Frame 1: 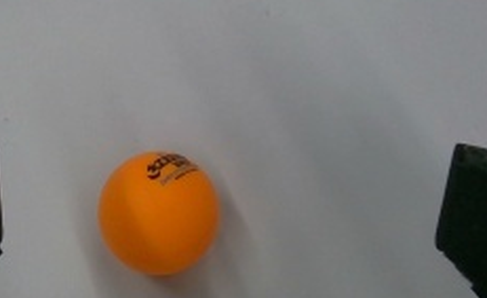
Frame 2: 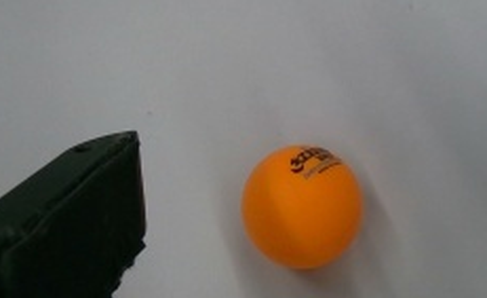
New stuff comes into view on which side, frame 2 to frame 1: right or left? right
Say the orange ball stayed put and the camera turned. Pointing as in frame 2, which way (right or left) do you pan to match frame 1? right
